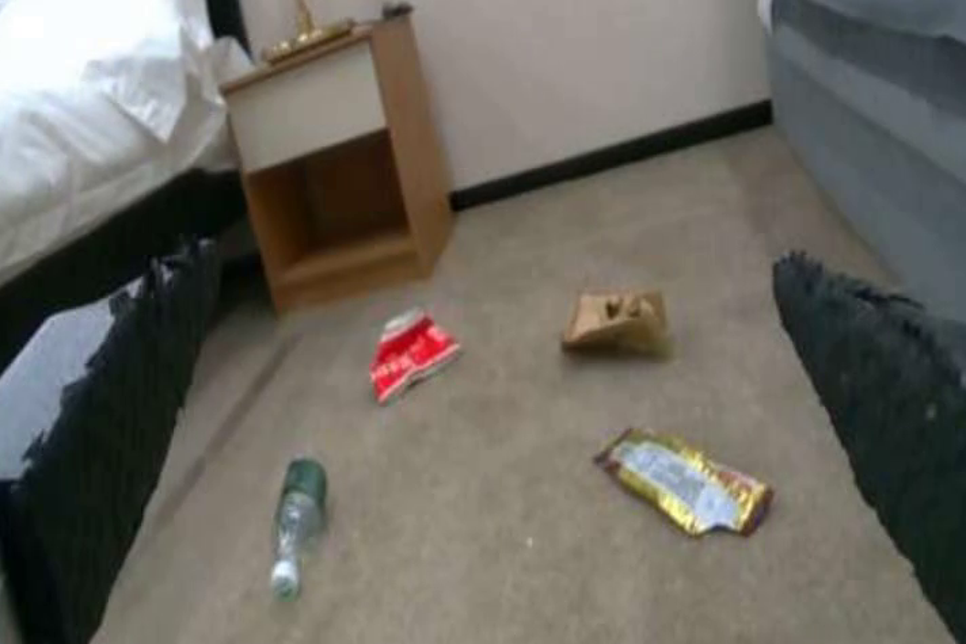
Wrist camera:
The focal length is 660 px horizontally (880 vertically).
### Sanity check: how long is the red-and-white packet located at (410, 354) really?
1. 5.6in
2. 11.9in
1

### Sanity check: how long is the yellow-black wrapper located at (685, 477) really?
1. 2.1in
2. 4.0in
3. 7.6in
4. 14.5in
3

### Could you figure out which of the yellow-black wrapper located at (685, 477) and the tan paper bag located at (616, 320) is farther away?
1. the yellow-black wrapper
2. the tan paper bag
2

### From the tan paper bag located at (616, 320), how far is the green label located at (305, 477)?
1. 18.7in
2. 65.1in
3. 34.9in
1

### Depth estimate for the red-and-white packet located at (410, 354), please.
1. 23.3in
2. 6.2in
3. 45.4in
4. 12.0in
3

